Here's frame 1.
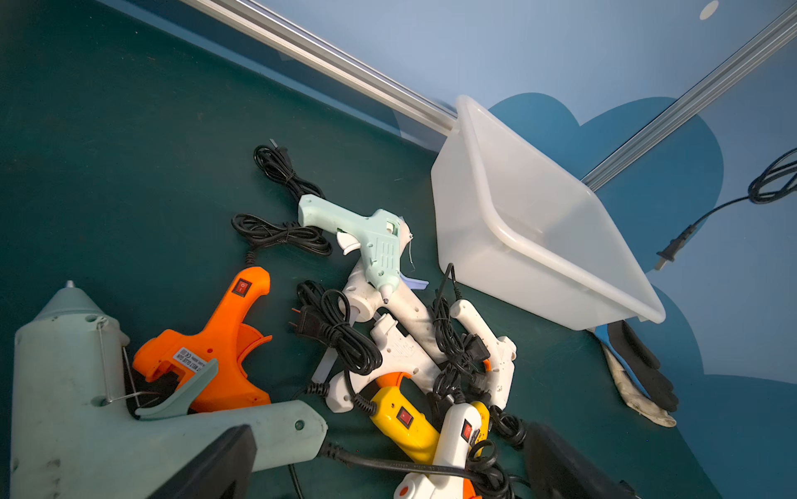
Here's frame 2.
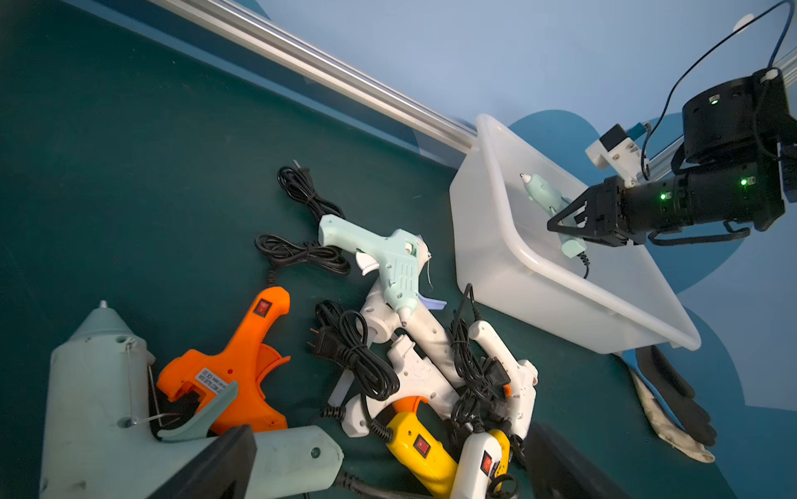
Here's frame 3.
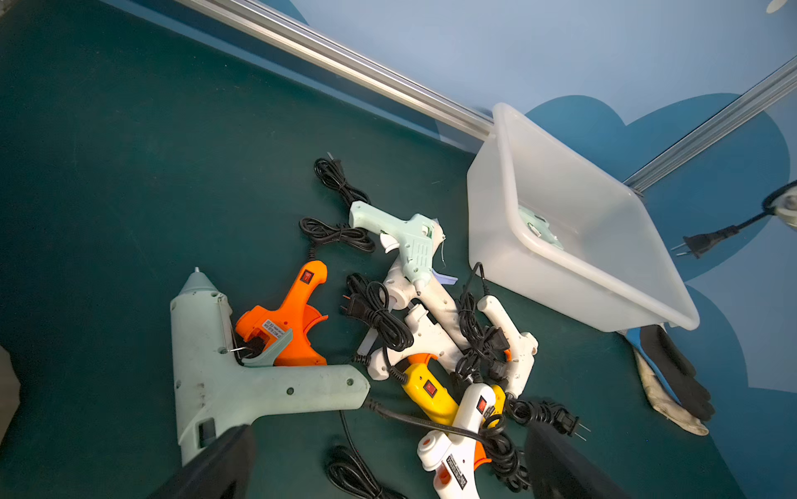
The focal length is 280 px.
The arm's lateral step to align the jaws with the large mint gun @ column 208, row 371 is five inches left.
